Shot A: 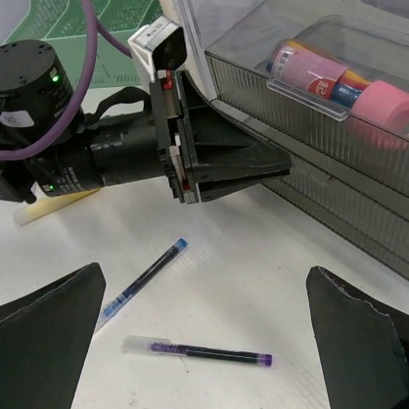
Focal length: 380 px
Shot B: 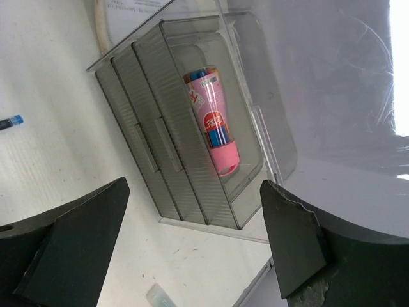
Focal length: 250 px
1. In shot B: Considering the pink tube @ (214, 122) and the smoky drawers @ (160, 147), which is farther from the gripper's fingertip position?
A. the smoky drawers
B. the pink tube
A. the smoky drawers
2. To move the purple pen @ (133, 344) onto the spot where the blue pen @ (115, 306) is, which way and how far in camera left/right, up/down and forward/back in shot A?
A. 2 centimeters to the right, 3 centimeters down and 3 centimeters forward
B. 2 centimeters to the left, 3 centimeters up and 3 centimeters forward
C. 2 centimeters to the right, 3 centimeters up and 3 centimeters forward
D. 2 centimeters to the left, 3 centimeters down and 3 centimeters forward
B. 2 centimeters to the left, 3 centimeters up and 3 centimeters forward
